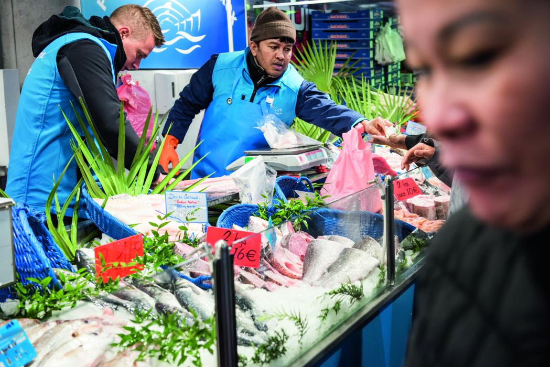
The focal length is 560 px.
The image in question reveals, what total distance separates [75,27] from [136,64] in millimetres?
638

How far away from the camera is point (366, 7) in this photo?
6.96 meters

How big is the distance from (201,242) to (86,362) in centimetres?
86

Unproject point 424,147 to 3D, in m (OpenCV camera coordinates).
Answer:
(0.73, -0.18, 2.73)

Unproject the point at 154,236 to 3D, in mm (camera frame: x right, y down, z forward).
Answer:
(-443, 194, 2057)

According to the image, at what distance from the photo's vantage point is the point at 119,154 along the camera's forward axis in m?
2.70

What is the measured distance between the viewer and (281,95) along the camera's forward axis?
4199 mm

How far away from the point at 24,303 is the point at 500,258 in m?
1.37

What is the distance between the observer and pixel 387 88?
690cm

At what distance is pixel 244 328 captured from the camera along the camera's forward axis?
1519 millimetres

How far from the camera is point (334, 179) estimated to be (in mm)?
2920

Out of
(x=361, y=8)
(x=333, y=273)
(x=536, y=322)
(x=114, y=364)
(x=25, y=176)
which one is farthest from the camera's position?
(x=361, y=8)

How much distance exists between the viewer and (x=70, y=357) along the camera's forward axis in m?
1.30

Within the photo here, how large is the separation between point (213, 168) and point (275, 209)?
189 centimetres

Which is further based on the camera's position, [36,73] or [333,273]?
[36,73]

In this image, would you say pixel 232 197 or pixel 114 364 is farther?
pixel 232 197

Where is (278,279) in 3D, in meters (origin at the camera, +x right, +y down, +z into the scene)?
(0.01, 0.31, 1.82)

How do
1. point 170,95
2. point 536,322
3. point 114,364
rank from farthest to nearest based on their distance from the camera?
1. point 170,95
2. point 114,364
3. point 536,322

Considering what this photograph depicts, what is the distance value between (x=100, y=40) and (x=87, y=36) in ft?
0.29

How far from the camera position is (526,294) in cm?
41

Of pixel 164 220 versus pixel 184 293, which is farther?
pixel 164 220

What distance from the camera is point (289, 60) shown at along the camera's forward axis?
421 cm

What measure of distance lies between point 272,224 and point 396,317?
0.67m
